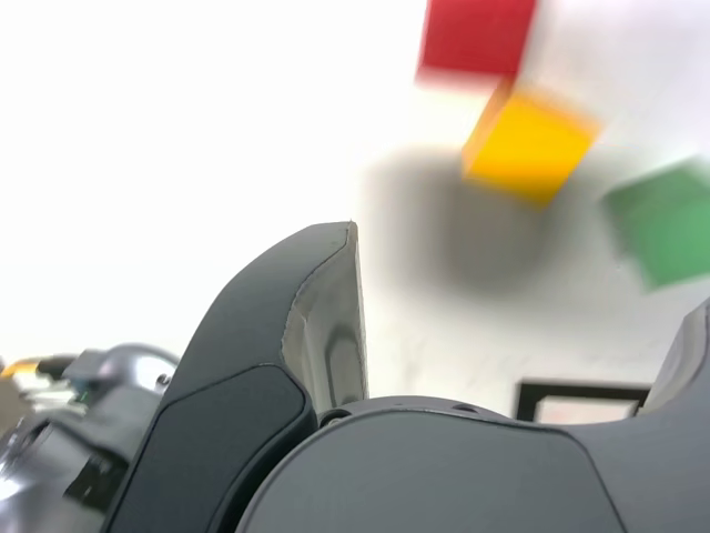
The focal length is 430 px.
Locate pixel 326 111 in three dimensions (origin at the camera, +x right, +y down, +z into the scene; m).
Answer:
(-0.013, -0.083, 0.232)

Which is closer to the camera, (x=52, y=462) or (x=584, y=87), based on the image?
(x=584, y=87)

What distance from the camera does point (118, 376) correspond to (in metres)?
0.35

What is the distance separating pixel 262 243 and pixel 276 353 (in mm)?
216

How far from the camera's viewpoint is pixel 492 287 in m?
0.27

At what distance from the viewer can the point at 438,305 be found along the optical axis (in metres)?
0.29

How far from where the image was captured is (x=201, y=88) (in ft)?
0.78

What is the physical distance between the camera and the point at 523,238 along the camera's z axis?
0.25 meters

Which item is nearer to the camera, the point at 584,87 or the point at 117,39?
the point at 584,87

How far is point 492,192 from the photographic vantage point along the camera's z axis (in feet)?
0.79

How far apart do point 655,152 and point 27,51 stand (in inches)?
13.48

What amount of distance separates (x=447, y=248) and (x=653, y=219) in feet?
0.34

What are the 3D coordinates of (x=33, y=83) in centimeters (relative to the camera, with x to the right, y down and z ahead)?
(-18.7, -10.8, 25.3)

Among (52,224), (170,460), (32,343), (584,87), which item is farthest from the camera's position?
(32,343)

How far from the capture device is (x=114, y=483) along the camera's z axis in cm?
30.0

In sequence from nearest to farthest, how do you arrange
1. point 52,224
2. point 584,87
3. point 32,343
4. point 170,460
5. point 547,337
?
point 170,460, point 584,87, point 547,337, point 52,224, point 32,343

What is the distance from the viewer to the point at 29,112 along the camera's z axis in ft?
0.86

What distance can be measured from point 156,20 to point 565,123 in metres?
0.21

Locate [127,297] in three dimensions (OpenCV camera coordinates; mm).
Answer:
(-175, 23, 335)

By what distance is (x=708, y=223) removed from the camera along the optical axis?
0.635 ft

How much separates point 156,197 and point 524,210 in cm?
22.7

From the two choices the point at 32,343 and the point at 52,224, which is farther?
the point at 32,343

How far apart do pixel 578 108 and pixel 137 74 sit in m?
0.23
